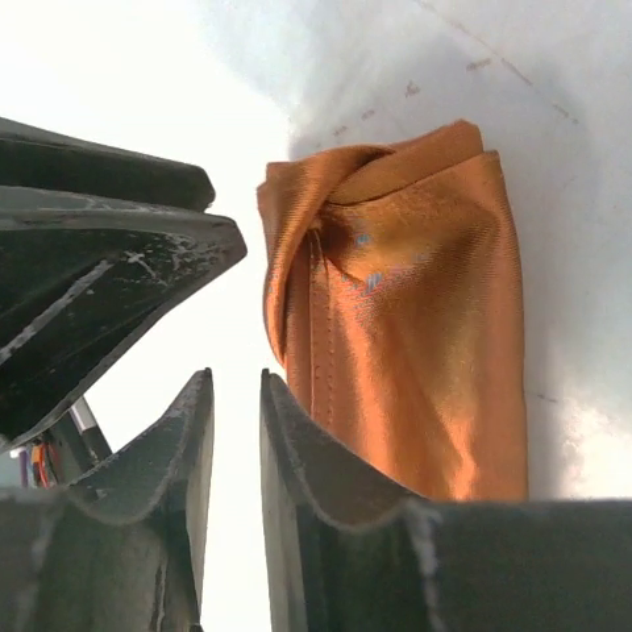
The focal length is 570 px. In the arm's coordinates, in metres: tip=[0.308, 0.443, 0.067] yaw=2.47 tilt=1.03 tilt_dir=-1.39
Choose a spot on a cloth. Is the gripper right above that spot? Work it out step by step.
Cloth: at (394, 299)
Where the gripper would land: (330, 350)
Gap right in the picture ≈ 0.019 m
Gap up in the picture ≈ 0.019 m
Picture right, in the arm's axes = (cos(yaw), sin(yaw)) = (cos(2.47), sin(2.47)) = (-0.783, 0.622)
Picture up, in the arm's axes = (-sin(yaw), cos(yaw)) = (-0.622, -0.783)
Move = gap right · picture right + gap up · picture up = 0.019 · (-0.783, 0.622) + 0.019 · (-0.622, -0.783) = (-0.027, -0.003) m
Goal = tip + move = (0.308, 0.443) + (-0.027, -0.003) = (0.281, 0.440) m
Length of the move = √((-0.027)² + (-0.003)²) = 0.027 m
Lined up (within 0.02 m)? 0.027 ≥ 0.02, so no
